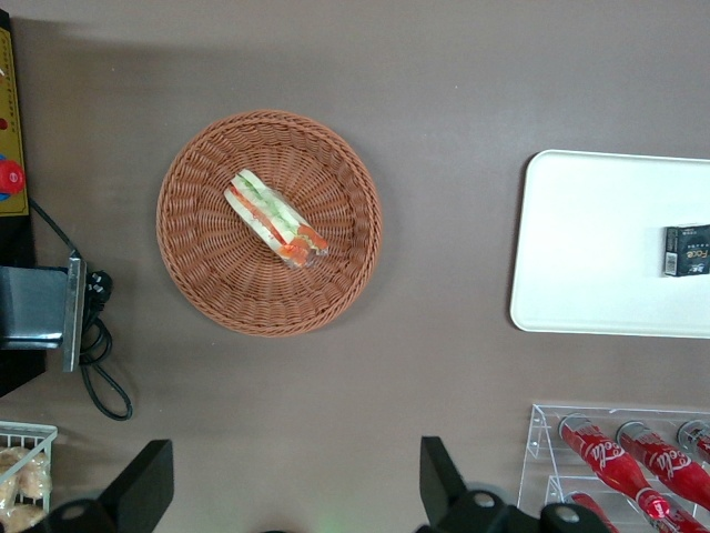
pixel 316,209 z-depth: 593 mm
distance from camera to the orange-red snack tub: No orange-red snack tub in view
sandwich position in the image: 275,219
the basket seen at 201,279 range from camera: 587 mm
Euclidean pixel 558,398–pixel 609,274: 207 mm
